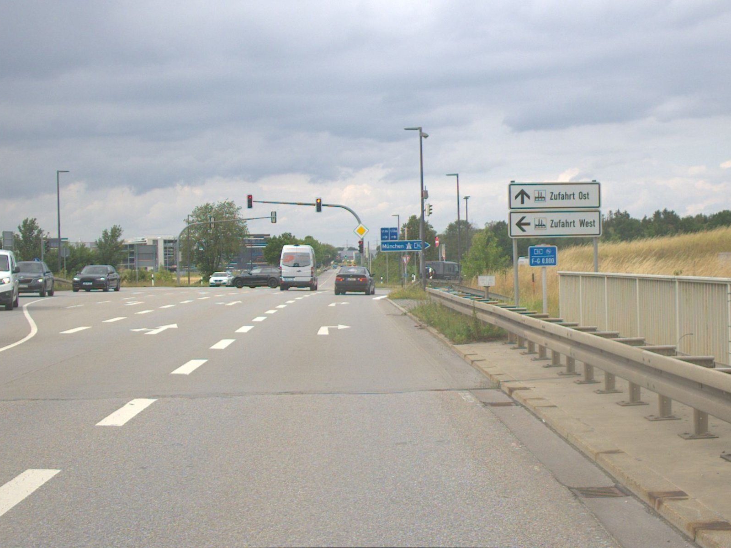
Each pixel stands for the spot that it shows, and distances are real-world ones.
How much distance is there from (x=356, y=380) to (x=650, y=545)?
11.6m

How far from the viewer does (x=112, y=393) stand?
17909 mm

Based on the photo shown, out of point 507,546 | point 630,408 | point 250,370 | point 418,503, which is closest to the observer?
point 507,546

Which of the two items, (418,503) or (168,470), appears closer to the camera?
(418,503)

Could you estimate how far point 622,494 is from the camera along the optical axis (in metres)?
10.1

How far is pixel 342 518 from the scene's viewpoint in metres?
9.24

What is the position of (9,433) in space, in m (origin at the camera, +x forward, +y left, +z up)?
(13.74, 3.12, -1.39)

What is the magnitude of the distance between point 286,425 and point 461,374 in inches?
273

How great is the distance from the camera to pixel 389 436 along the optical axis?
1353 centimetres

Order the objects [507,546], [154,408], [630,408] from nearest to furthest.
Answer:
[507,546], [630,408], [154,408]

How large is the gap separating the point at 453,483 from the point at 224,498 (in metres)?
1.70

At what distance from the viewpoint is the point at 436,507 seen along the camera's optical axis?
9719 millimetres

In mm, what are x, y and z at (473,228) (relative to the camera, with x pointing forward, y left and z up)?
(29066, -2000, 840)

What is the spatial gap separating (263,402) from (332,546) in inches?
337

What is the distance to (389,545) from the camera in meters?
8.38

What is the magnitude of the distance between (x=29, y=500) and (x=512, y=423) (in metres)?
5.86

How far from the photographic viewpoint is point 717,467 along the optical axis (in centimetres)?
1062

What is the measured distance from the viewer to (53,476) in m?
10.9

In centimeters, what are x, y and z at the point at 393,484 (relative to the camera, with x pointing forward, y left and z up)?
(1057, -19, -142)

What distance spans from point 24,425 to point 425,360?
415 inches

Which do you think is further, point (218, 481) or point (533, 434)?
point (533, 434)

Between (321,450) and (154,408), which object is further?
(154,408)

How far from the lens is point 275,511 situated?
30.9 ft
